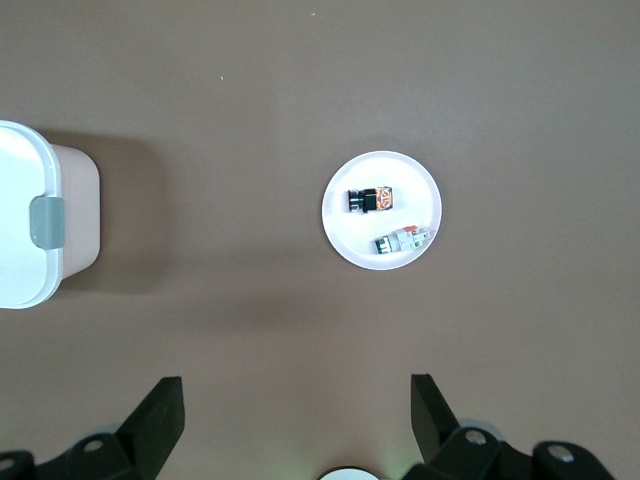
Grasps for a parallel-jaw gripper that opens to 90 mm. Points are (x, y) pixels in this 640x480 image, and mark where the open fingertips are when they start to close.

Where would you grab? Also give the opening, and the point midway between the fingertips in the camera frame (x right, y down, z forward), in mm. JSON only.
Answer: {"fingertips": [[369, 180], [370, 216]], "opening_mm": 56, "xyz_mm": [75, -67, 609]}

